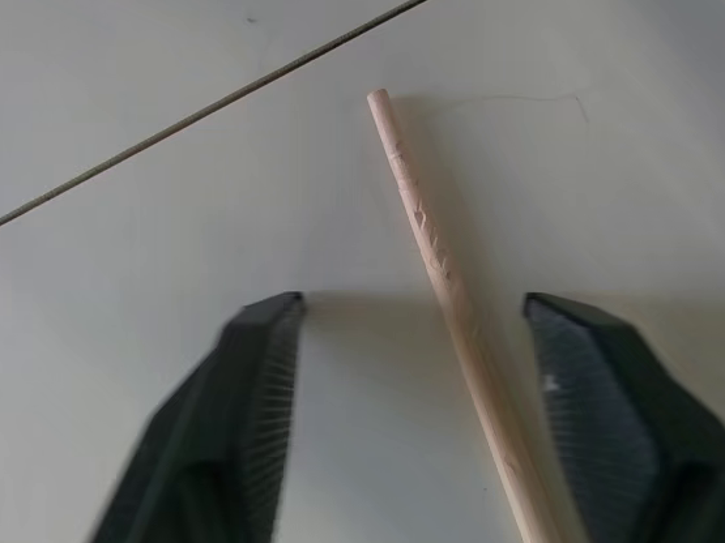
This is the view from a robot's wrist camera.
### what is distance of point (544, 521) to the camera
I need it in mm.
Roughly 94 mm from the viewpoint.

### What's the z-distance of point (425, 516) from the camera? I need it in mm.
Its depth is about 97 mm.

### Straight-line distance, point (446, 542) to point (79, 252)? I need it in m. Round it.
approx 0.10 m

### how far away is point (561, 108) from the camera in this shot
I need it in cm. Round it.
Roughly 11 cm from the viewpoint.

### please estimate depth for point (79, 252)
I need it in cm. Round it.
The camera is 11 cm from point (79, 252).

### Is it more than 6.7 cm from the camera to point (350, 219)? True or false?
True.

